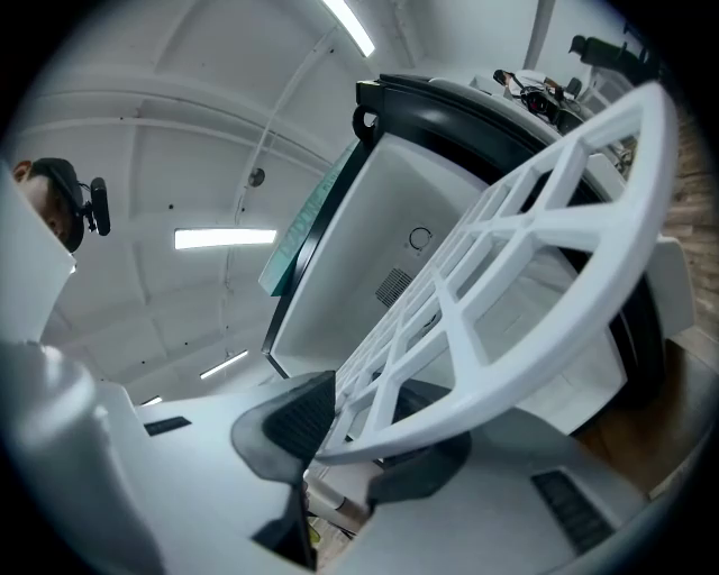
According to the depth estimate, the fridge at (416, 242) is 13.1 inches from the camera.
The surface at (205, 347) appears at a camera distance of 111.6 inches.
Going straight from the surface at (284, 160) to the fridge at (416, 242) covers 104.5 inches.
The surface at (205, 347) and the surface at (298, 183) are 151.1 inches apart.
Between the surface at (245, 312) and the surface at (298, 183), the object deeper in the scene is the surface at (245, 312).
